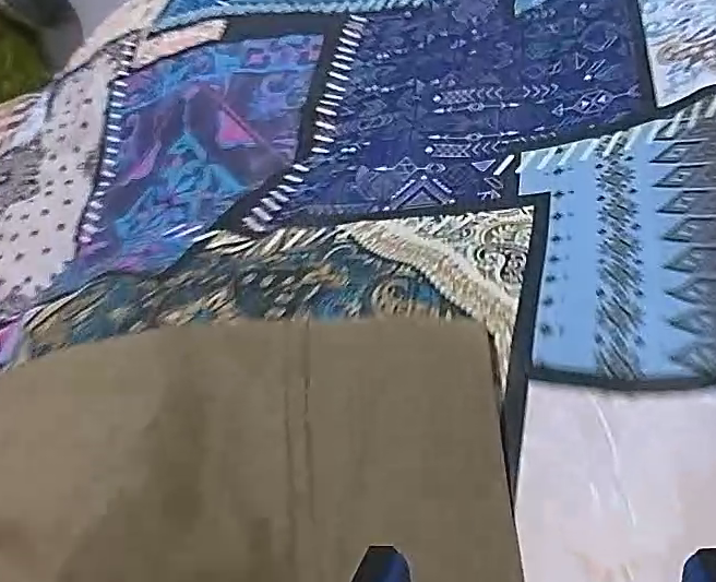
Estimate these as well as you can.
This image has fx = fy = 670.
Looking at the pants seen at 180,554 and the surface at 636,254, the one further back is the surface at 636,254.
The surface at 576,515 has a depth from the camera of 18 cm.
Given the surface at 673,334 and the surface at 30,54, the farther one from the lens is the surface at 30,54.
